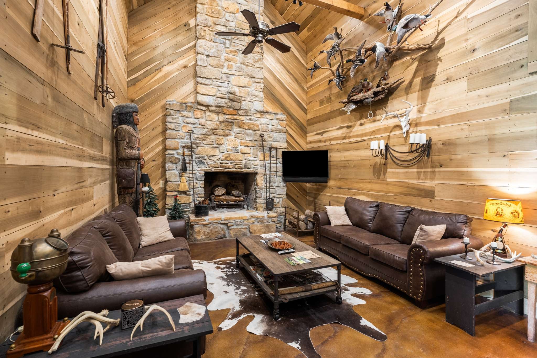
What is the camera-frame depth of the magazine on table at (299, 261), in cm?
254.1
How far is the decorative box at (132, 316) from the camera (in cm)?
136.8
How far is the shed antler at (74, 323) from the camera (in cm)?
132.9
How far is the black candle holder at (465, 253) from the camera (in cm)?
234.4
